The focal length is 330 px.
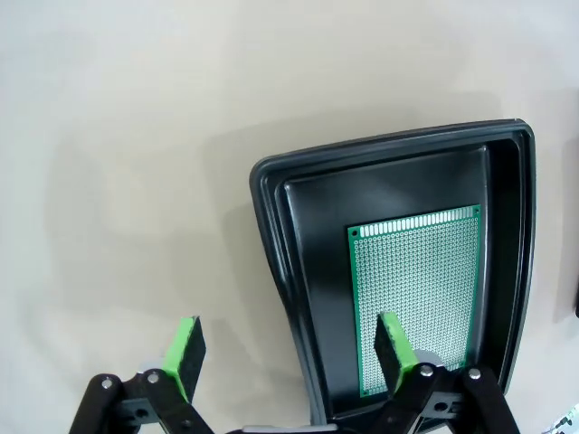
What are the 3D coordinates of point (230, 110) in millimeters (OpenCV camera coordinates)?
(-28, -52, 146)

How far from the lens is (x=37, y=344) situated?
0.17m

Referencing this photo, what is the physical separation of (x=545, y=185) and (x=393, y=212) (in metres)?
0.12

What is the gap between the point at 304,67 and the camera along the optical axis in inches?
5.65

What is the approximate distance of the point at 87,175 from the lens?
146 millimetres

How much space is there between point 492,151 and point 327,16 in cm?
11.3

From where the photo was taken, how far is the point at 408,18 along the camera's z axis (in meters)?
0.14

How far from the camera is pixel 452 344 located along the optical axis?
192 millimetres

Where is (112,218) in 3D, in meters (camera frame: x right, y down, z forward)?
(-0.092, -0.002, 0.153)

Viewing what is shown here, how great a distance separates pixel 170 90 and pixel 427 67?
0.13 m

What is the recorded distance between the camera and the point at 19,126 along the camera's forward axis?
134 mm

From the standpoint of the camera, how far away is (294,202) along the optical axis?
0.16m

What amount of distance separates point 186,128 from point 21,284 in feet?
0.50

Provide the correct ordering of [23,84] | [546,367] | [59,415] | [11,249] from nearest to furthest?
[23,84] < [11,249] < [59,415] < [546,367]

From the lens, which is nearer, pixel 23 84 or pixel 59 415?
pixel 23 84

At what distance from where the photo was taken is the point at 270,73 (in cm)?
14.3

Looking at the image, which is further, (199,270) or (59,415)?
(59,415)

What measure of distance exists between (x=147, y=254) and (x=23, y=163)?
9.6cm

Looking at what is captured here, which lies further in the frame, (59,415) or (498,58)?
(59,415)

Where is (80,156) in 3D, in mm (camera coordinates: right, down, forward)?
(-110, -34, 143)

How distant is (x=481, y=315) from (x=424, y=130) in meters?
0.14

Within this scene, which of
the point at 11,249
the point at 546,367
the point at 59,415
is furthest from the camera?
the point at 546,367

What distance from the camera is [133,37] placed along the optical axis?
5.17 inches
